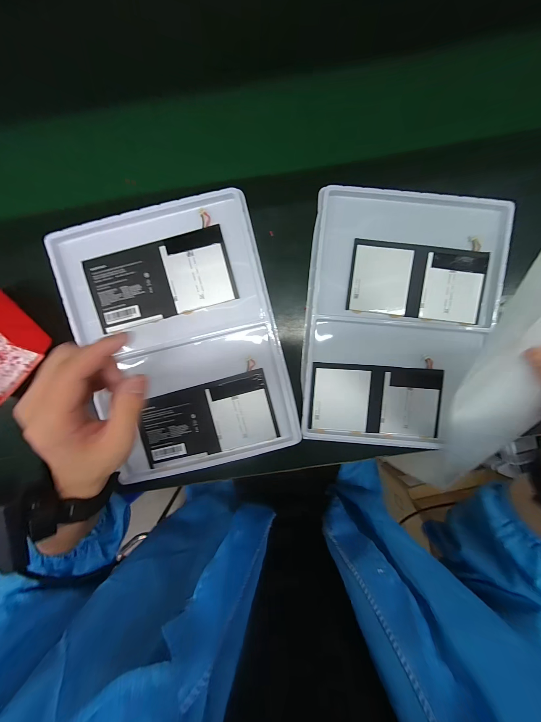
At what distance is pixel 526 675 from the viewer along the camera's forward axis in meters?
0.19

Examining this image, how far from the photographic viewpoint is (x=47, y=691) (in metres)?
0.16

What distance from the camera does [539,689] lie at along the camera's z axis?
0.18m

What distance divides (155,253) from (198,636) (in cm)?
35.5

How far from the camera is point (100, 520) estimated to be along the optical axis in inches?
10.93

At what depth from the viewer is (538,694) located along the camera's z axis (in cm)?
18.1

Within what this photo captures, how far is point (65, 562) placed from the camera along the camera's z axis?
0.802 ft

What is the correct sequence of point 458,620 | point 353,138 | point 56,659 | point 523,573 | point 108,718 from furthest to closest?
point 353,138, point 523,573, point 458,620, point 56,659, point 108,718

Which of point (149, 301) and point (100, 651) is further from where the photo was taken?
point (149, 301)

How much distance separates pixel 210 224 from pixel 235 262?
0.182 ft

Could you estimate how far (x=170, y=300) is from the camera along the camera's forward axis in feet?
1.01

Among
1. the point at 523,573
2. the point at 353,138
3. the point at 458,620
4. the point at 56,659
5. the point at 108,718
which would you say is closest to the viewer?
the point at 108,718

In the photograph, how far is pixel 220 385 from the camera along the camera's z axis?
319mm

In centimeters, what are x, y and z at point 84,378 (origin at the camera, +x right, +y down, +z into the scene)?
(-12.8, 1.2, 17.2)

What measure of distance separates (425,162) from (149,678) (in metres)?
0.64

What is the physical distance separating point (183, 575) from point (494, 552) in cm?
33.0

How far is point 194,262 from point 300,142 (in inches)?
8.19

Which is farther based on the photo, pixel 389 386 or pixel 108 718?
pixel 389 386

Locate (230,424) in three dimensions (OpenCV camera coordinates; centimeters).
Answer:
(-5.1, 8.2, 32.2)

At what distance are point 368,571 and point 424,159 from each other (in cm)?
55.2

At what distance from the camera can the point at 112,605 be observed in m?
0.20

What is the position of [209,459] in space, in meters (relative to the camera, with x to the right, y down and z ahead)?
(-0.080, 0.128, 0.327)

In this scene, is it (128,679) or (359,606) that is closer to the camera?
(128,679)
